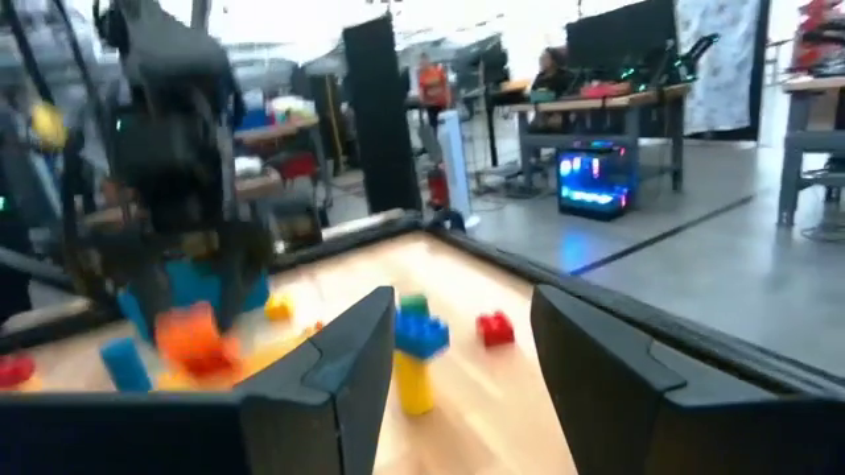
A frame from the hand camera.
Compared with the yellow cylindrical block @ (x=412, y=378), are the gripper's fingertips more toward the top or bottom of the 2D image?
top
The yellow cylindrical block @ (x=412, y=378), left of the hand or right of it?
left
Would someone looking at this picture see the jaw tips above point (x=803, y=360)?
yes
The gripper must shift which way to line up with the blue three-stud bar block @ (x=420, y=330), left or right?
left
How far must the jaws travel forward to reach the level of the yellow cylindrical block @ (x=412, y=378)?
19.2 centimeters
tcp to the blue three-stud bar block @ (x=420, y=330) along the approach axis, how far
18.8 centimeters
